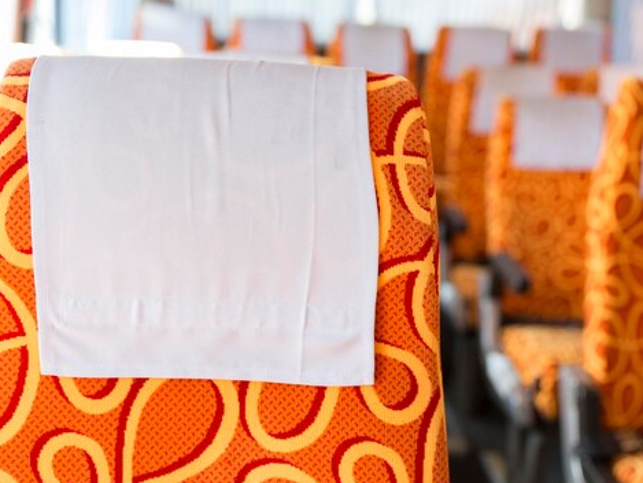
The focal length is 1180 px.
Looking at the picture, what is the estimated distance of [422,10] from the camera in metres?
9.87

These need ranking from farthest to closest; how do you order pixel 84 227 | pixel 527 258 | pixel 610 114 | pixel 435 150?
pixel 435 150 > pixel 527 258 > pixel 610 114 > pixel 84 227

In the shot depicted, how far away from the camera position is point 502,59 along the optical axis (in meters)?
6.36

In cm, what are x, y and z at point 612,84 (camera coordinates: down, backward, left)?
(-55, -416, -102)

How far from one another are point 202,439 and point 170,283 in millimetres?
149

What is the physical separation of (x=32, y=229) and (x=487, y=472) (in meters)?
2.03

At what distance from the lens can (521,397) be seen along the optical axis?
7.72 ft

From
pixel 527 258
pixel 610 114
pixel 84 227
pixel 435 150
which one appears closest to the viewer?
pixel 84 227

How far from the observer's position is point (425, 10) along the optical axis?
32.4 ft

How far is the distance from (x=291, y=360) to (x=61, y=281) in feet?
0.72

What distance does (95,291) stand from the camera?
106 centimetres

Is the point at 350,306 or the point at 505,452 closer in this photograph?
the point at 350,306

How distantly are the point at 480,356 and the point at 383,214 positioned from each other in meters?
1.87

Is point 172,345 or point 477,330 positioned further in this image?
point 477,330

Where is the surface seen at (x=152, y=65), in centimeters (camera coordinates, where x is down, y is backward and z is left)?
(-17, -110, 16)

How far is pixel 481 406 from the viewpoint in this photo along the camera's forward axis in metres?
3.15

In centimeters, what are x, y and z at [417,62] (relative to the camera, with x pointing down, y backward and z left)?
(-112, -740, -60)

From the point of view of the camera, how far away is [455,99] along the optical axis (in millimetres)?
3623

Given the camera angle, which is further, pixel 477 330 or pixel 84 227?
pixel 477 330

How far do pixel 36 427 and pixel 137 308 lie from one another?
14 centimetres

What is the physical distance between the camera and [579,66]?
7.23 metres

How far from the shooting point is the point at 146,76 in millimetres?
1085

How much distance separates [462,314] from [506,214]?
348mm
